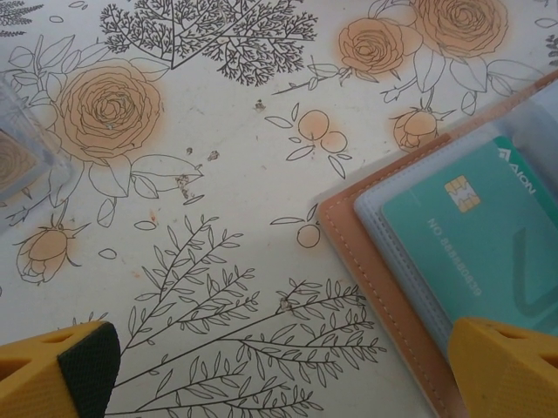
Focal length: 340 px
Between the spot at pixel (354, 251) and the teal credit card at (471, 234), the distance is 3.8 centimetres.
In terms of distance to the camera, between the spot at pixel (493, 68) and the teal credit card at (471, 234) the larger belongs to the spot at pixel (493, 68).
The spot at pixel (180, 224) has a depth from the camera of 12.1 centimetres.
The distance between the lens and the spot at pixel (414, 144) is 12.9 centimetres.
